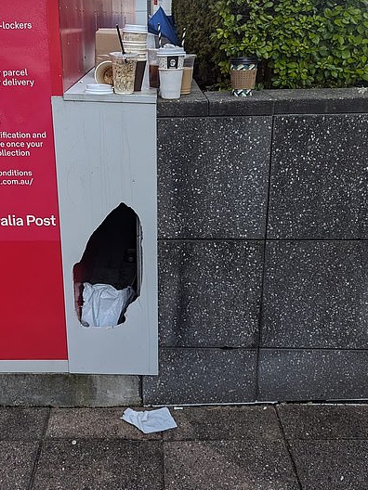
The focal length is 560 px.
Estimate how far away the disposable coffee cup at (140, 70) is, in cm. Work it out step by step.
Edge pixels: (143, 53), (137, 92)
Real size ≈ 19.4 cm
Size in pixels = √((143 - 137)² + (92 - 53)²) = 39 px
Depth = focal length · real size / size in pixels = 560 · 19.4 / 39 = 278.6 cm
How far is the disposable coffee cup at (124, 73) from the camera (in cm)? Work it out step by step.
Edge pixels: (124, 54), (124, 94)
Real size ≈ 19.3 cm
Size in pixels = 94 - 54 = 40 px
Depth = focal length · real size / size in pixels = 560 · 19.3 / 40 = 270.2 cm
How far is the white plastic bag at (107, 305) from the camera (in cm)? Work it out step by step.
Edge pixels: (82, 295), (133, 295)
Real size ≈ 28.5 cm
Size in pixels = 133 - 82 = 51 px
Depth = focal length · real size / size in pixels = 560 · 28.5 / 51 = 312.9 cm
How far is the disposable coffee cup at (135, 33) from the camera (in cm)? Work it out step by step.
Edge pixels: (122, 34), (148, 34)
Real size ≈ 14.3 cm
Size in pixels = 148 - 122 = 26 px
Depth = focal length · real size / size in pixels = 560 · 14.3 / 26 = 308.0 cm
